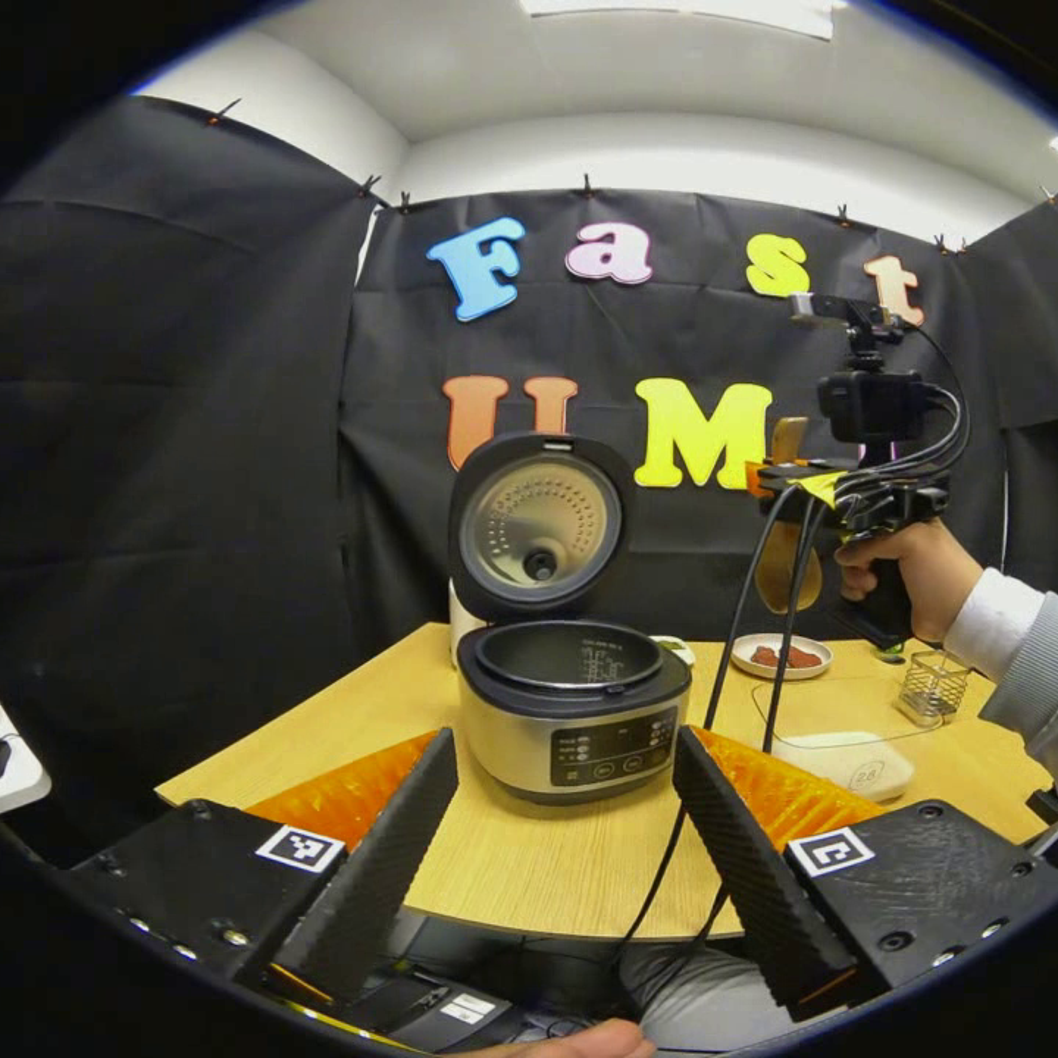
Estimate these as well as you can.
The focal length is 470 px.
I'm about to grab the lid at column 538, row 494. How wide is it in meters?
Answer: 0.208m
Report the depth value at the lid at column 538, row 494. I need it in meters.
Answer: The lid at column 538, row 494 sits about 0.528m away.
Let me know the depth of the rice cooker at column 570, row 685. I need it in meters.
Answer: 0.387m from the camera.
